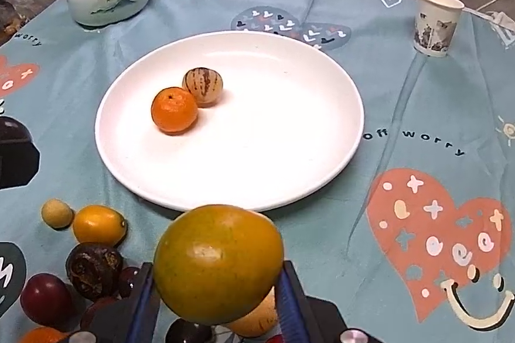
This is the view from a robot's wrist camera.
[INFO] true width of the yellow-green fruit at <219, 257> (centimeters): 3.8
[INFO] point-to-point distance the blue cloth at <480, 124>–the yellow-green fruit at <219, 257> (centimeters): 38.8
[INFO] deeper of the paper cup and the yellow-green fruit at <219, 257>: paper cup
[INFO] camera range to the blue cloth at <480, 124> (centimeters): 33.2
